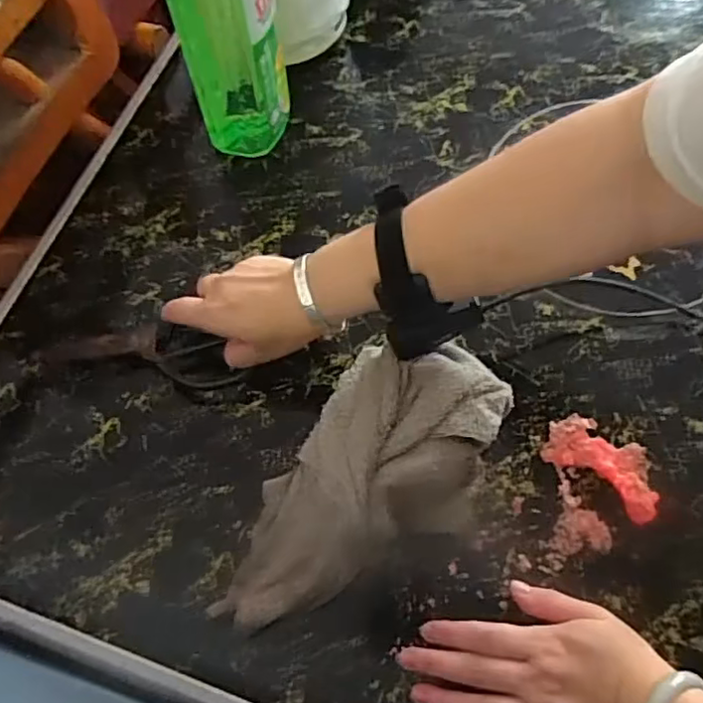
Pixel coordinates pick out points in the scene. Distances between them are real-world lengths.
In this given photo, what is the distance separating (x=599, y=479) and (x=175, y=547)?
0.318 m

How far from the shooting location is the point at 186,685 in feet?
1.359

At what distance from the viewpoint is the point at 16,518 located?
18.69 inches

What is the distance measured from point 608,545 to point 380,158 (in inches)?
15.64

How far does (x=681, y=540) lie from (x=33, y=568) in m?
0.470

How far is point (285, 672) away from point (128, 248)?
0.386 m

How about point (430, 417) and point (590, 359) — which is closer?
point (430, 417)

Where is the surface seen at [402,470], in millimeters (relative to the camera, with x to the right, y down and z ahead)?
(34, 79, 415)

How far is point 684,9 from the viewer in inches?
26.65

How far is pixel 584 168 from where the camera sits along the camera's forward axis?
34.0 cm

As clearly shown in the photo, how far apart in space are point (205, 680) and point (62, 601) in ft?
0.395

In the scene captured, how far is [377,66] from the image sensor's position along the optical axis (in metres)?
0.662

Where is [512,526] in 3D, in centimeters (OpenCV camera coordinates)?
(11.7, 12.7, 44.9)

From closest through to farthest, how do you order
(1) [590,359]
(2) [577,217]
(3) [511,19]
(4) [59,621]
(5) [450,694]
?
(2) [577,217] < (5) [450,694] < (4) [59,621] < (1) [590,359] < (3) [511,19]

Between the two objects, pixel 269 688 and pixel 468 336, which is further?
pixel 468 336

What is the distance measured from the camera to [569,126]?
1.137 ft

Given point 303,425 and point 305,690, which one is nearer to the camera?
point 305,690

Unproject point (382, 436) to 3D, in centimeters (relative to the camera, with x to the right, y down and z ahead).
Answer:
(2.2, 5.9, 42.9)

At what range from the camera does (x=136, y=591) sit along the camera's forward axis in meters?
0.446

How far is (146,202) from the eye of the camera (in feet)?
1.967

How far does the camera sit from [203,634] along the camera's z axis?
1.418 feet

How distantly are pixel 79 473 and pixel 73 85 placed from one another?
0.395 metres

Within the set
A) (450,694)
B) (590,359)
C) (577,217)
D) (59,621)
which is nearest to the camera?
(577,217)
